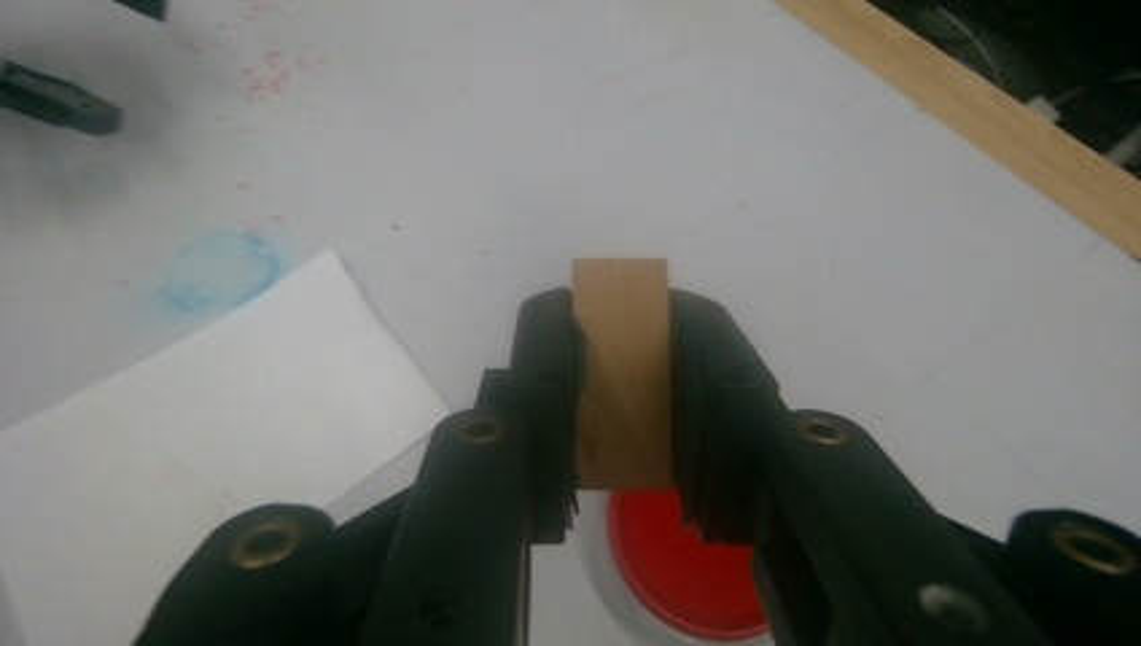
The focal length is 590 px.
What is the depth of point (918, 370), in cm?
26.0
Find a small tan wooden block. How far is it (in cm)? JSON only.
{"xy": [620, 289], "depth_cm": 10.1}
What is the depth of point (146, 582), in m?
0.196
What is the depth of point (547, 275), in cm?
27.3
